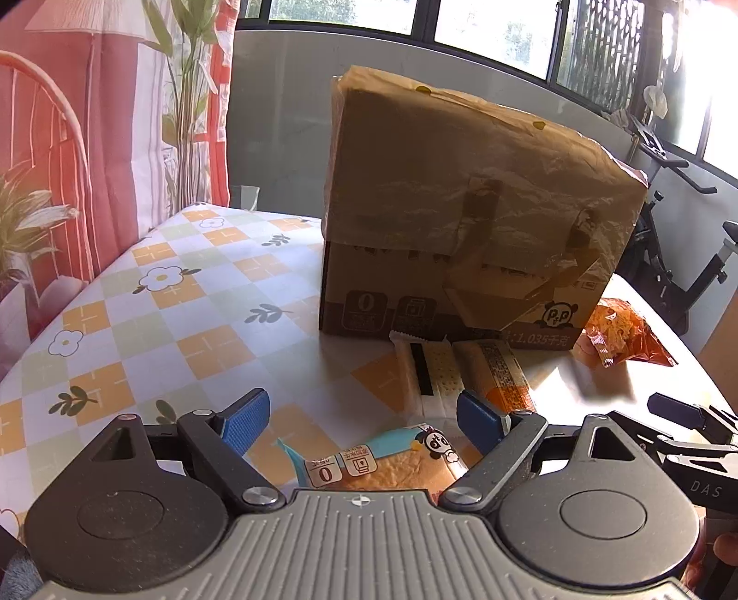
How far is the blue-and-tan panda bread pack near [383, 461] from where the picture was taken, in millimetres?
It's 174 millimetres away.
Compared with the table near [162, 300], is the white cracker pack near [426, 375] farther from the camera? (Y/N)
N
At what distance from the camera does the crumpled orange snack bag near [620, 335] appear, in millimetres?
Its depth is about 308 millimetres.
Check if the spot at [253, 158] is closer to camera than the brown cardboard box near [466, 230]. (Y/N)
N
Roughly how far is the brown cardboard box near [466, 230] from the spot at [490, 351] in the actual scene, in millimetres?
That's roughly 109 millimetres.
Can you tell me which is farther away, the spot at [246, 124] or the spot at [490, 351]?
My answer is the spot at [246, 124].
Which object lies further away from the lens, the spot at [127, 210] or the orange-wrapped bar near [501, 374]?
The spot at [127, 210] sits farther back.
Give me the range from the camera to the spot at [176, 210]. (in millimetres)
I'd say 589 millimetres.
